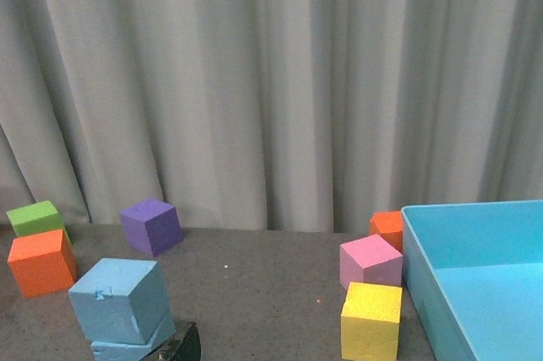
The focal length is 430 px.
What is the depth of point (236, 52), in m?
0.575
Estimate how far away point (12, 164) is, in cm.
67.2
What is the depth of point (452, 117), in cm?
64.7
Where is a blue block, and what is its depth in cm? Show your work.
Location: (119, 300)
Opposite edges: (116, 342), (121, 259)
Apparent size = sqrt((121 - 116)**2 + (342 - 259)**2) = 83 px
Actual size ~ 7.8 cm
Depth = focal length * actual size / apparent size = 430 * 7.8 / 83 = 40.4 cm
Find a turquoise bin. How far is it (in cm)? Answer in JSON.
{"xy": [499, 271], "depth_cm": 60.2}
